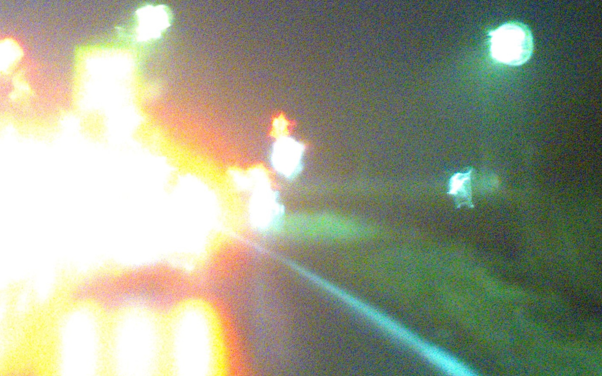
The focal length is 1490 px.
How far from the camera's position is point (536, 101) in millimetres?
21919

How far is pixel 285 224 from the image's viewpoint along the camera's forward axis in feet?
109

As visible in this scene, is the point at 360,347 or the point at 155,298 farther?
the point at 155,298

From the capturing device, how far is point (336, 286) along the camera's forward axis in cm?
1758

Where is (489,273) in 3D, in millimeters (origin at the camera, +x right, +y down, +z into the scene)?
(2496, 1121, 19769)

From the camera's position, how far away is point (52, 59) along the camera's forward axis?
66.9 m

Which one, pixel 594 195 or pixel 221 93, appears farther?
pixel 221 93

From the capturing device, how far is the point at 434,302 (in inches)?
646

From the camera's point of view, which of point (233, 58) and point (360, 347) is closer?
point (360, 347)

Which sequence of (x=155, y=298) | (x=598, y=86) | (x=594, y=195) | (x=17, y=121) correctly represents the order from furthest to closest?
(x=17, y=121), (x=598, y=86), (x=594, y=195), (x=155, y=298)

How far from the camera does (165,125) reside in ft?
223

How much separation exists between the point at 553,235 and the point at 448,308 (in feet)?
17.7

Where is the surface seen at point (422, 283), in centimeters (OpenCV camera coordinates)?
(153, 120, 1878)

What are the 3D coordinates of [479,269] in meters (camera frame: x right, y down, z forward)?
(2.46, 1.12, 20.64)

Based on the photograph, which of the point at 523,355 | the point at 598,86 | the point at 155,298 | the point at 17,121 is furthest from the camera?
the point at 17,121

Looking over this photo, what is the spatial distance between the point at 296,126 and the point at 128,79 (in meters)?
8.30

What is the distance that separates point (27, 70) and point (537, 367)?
5777 cm

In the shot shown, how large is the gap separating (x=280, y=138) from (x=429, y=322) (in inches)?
2184

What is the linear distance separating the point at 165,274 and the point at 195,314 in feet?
1.86

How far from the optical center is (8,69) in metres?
66.5

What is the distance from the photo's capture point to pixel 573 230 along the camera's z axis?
2036 centimetres

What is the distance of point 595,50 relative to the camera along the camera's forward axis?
2167 cm

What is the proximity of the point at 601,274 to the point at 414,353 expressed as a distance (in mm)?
8017
